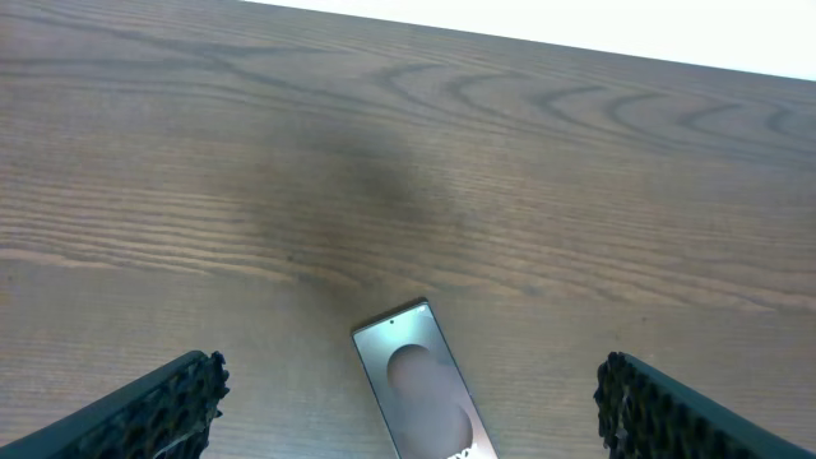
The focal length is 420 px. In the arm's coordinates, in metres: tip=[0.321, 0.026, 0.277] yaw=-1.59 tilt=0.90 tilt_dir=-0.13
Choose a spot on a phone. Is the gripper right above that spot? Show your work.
Phone: pixel (435, 425)
Spot straight below the gripper: (360, 407)
Error right in the image: about 0.063 m
Error up in the image: about -0.013 m
Image right, in the arm's axes = (cos(yaw), sin(yaw)) = (cos(-1.59), sin(-1.59)) = (-0.019, -1.000)
Image up, in the arm's axes = (-sin(yaw), cos(yaw)) = (1.000, -0.019)
Move = error right * image right + error up * image up = 0.063 * (-0.019, -1.000) + (-0.013) * (1.000, -0.019) = (-0.014, -0.063) m
Goal = tip + move = (0.321, 0.026) + (-0.014, -0.063) = (0.307, -0.037) m
Distance to move = sqrt((-0.014)^2 + (-0.063)^2) = 0.065 m
Lined up (within 0.02 m)? 0.065 >= 0.02, so no
